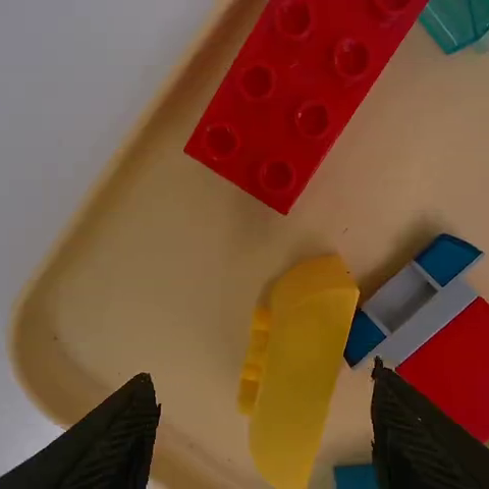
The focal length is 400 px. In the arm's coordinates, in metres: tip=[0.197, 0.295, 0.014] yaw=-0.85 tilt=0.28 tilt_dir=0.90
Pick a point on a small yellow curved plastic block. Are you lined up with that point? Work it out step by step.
Small yellow curved plastic block: pixel (292, 364)
Going straight down, the gripper lands at: (266, 372)
Error right in the image ≈ 0.007 m
Error up in the image ≈ 0.003 m
Image right, in the arm's axes = (cos(yaw), sin(yaw)) = (cos(-0.85), sin(-0.85)) = (0.660, -0.751)
Image up, in the arm's axes = (-sin(yaw), cos(yaw)) = (0.751, 0.660)
Move = error right × image right + error up × image up = 0.007 × (0.660, -0.751) + 0.003 × (0.751, 0.660) = (0.007, -0.003) m
New position = tip + move = (0.197, 0.295) + (0.007, -0.003) = (0.204, 0.292) m
Length of the move = √(0.007² + (-0.003)²) = 0.008 m
Lined up (within 0.02 m)? 0.008 < 0.02, so yes
